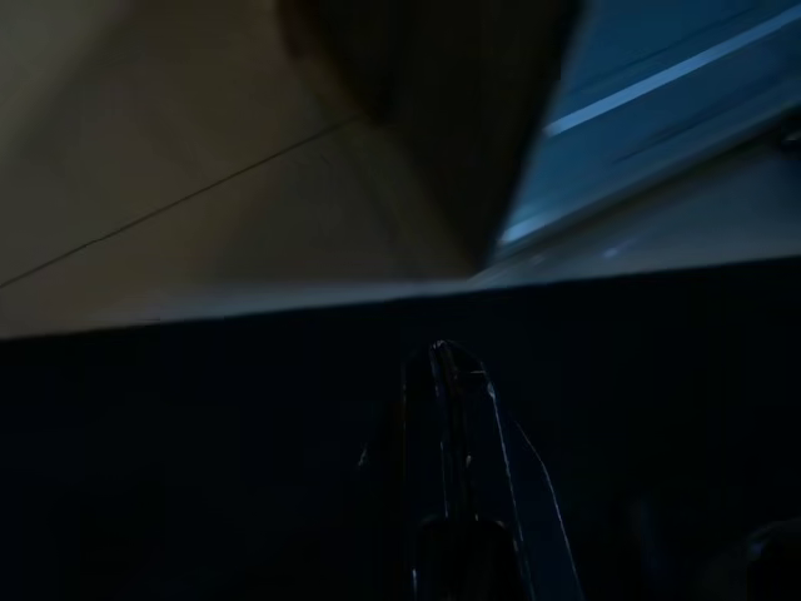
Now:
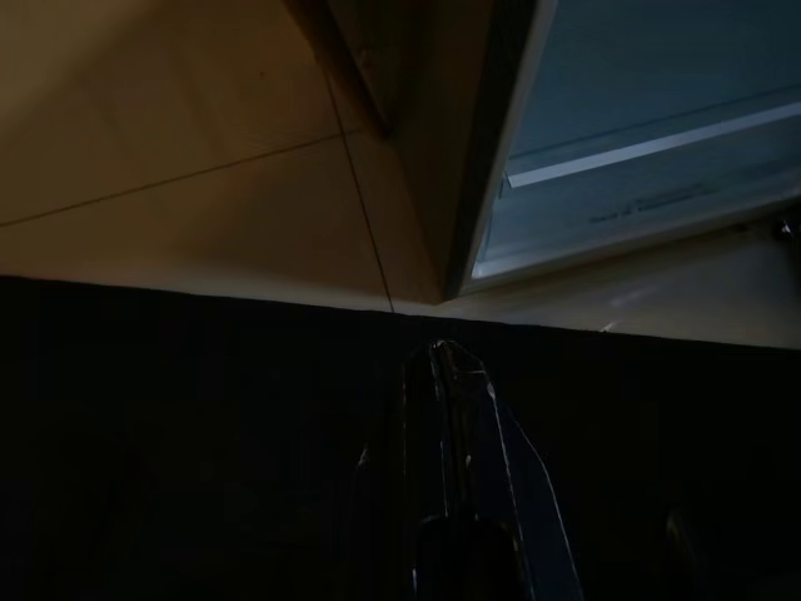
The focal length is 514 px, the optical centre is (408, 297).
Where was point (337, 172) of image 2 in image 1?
[337, 167]
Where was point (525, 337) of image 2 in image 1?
[563, 293]
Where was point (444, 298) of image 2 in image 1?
[476, 270]
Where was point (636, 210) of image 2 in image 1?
[654, 143]
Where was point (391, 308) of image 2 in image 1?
[418, 292]
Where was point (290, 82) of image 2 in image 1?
[270, 87]
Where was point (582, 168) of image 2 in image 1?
[620, 98]
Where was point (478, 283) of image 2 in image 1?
[512, 247]
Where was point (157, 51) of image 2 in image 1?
[124, 81]
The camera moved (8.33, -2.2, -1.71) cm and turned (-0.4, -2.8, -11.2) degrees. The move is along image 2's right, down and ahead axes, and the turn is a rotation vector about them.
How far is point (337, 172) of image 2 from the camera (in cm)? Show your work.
Match in image 1: (337, 167)
Lens distortion: small
With the camera's turn undone = (337, 167) rotated by (0.4, 2.8, 11.2) degrees = (389, 155)
Shift in x = 389 − 337 = 52 px
Pixels from centre = 389 − 408 = -19 px
Depth = (focal length × move right − pixels from centre × move ahead) / shift = (514 × 8.33 − (-19) × (-1.71)) / 52 = (4281.62 − 32.49) / 52 = 4249.13 / 52 = 81.7 cm
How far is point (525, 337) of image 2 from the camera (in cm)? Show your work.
Match in image 1: (563, 293)
Lens distortion: small
With the camera's turn undone = (563, 293) rotated by (0.4, 2.8, 11.2) degrees = (589, 322)
Shift in x = 589 − 525 = 64 px
Pixels from centre = 589 − 408 = 181 px
Depth = (focal length × move right − pixels from centre × move ahead) / shift = (514 × 8.33 − 181 × (-1.71)) / 64 = (4281.62 − (-309.51)) / 64 = 4591.13 / 64 = 71.7 cm
